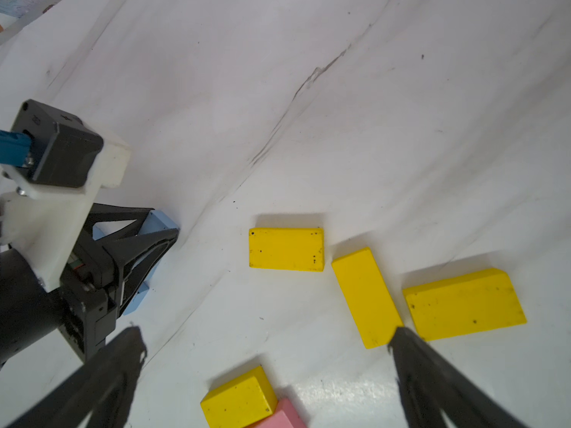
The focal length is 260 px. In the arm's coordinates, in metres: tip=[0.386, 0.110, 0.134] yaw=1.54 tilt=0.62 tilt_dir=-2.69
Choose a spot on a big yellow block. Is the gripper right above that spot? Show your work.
Big yellow block: at (243, 401)
Going straight down, the gripper lands at: (312, 277)
Offset right in the picture ≈ -0.055 m
Offset up in the picture ≈ -0.094 m
Picture right, in the arm's axes = (cos(yaw), sin(yaw)) = (cos(1.54), sin(1.54)) = (0.031, 1.000)
Picture up, in the arm's axes = (-sin(yaw), cos(yaw)) = (-1.000, 0.031)
Move = offset right * picture right + offset up * picture up = -0.055 * (0.031, 1.000) + (-0.094) * (-1.000, 0.031) = (0.092, -0.058) m
Target = tip + move = (0.386, 0.110) + (0.092, -0.058) = (0.478, 0.052) m
Length of the move = sqrt(0.092^2 + (-0.058)^2) = 0.109 m
Lined up (within 0.02 m)? 0.109 >= 0.02, so no
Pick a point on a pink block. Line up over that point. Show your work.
Pink block: at (284, 423)
Going straight down, the gripper lands at: (312, 277)
Offset right in the picture ≈ -0.021 m
Offset up in the picture ≈ -0.103 m
Picture right, in the arm's axes = (cos(yaw), sin(yaw)) = (cos(1.54), sin(1.54)) = (0.031, 1.000)
Picture up, in the arm's axes = (-sin(yaw), cos(yaw)) = (-1.000, 0.031)
Move = offset right * picture right + offset up * picture up = -0.021 * (0.031, 1.000) + (-0.103) * (-1.000, 0.031) = (0.102, -0.024) m
Target = tip + move = (0.386, 0.110) + (0.102, -0.024) = (0.488, 0.086) m
Length of the move = sqrt(0.102^2 + (-0.024)^2) = 0.105 m
Lined up before the move (within 0.02 m)? 0.105 >= 0.02, so no
